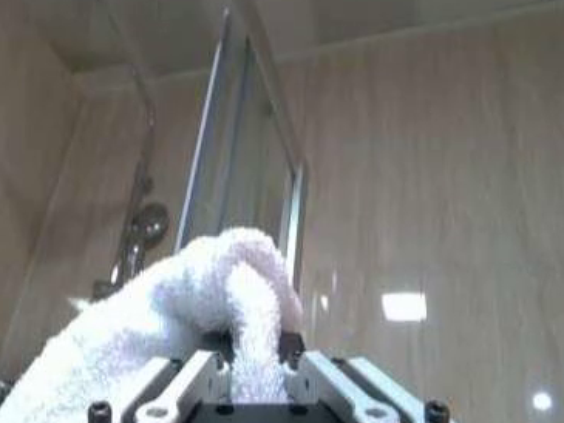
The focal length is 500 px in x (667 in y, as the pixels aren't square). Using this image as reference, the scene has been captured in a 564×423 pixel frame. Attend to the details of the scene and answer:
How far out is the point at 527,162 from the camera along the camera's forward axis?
46.05 inches

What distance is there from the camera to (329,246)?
1219 mm

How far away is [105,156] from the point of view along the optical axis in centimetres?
154.2

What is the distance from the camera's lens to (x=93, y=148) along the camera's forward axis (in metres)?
1.572

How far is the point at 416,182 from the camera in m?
1.225

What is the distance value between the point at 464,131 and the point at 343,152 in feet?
0.935

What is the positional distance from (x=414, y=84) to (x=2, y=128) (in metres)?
1.150

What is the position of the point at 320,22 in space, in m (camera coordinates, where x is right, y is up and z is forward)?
(0.106, 0.399, 1.410)

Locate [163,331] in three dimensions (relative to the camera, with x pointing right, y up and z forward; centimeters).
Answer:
(-5.0, -3.8, 20.9)

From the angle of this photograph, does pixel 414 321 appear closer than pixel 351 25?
Yes

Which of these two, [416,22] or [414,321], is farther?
[416,22]

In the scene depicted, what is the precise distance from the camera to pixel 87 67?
127.0 centimetres

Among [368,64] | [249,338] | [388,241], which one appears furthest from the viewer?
[368,64]

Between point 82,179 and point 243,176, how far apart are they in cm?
77.1

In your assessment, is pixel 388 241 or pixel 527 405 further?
pixel 388 241

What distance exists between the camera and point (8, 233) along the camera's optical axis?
1.368 metres

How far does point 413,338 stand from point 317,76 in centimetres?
63.6

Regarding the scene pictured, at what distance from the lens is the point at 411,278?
113.3 cm

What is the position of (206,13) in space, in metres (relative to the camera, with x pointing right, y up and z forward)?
(-0.215, 0.424, 1.395)

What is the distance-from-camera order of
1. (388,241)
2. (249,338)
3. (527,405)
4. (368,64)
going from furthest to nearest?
(368,64) → (388,241) → (527,405) → (249,338)

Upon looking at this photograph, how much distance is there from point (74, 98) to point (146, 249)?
59.1cm

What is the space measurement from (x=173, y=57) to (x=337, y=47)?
0.505 meters

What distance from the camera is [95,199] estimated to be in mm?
1480
